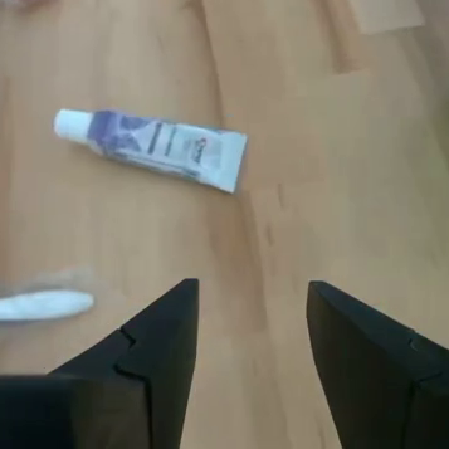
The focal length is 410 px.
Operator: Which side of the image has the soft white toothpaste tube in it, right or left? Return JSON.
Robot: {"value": "left"}
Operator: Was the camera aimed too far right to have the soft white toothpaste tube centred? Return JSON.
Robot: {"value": "yes"}
